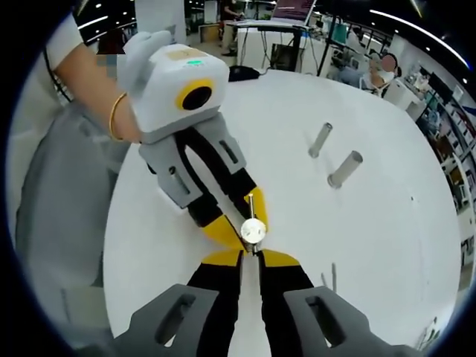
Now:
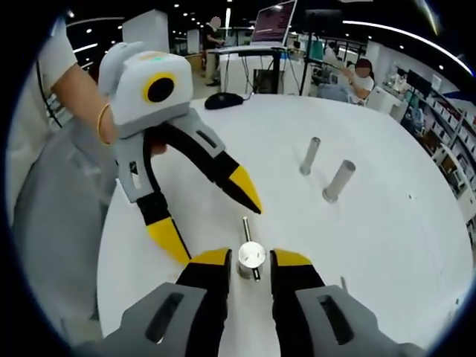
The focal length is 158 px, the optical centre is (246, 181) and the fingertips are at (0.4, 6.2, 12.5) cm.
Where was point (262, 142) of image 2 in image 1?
[274, 120]
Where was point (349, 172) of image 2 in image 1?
[356, 163]
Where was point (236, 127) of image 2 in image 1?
[250, 102]
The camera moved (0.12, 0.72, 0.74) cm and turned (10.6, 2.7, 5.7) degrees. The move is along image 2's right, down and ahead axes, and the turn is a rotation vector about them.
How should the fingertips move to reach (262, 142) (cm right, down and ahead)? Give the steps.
Match in image 1: (274, 120)
Lens distortion: small
With the camera's turn undone = (274, 120) rotated by (-10.6, -2.7, -5.7) degrees = (261, 150)
Parallax in y = 150 - 142 = 8 px, too small to triangulate
Depth by eye ≈ 29.2 cm
Right of the camera = (x - centre x) * depth / focal length = (262 - 246) * 29.2 / 158 = 3.0 cm
Down from the camera = (y - centre y) * depth / focal length = (142 - 181) * 29.2 / 158 = -7.2 cm
From the fingertips = (right, down, depth) - fingertips = (3.0, -7.2, 29.2) - (0.4, 6.2, 12.5) = (2.6, -13.4, 16.7) cm
Would closing now pinch that exact spot? no
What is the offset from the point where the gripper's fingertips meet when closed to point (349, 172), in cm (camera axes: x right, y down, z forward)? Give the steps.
Match in image 1: (356, 163)
Lens distortion: too large to triangulate
Depth by eye ≈ 16.0 cm
Right of the camera ≈ 12.5 cm
Down from the camera ≈ -1.1 cm
From the fingertips = (right, down, depth) - fingertips = (12.5, -1.1, 16.0) - (0.4, 6.2, 12.5) = (12.1, -7.3, 3.5) cm
Would closing now pinch that exact spot? no
